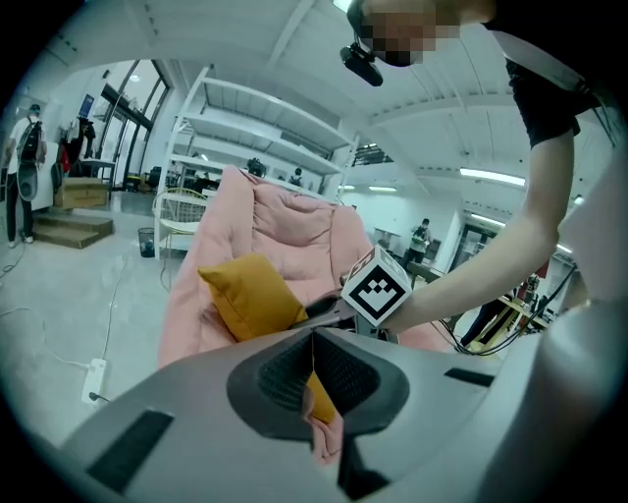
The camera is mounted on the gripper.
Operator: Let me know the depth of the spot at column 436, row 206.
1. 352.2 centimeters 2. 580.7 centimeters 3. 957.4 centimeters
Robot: 1
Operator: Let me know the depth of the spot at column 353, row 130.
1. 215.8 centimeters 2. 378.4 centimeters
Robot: 1
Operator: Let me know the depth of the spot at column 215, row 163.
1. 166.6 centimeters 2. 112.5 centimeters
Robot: 2
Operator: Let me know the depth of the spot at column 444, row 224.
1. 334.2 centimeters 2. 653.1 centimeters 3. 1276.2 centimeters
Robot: 1
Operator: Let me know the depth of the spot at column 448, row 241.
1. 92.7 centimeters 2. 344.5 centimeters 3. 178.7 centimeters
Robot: 2
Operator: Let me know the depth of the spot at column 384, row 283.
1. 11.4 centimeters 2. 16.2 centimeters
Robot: 2
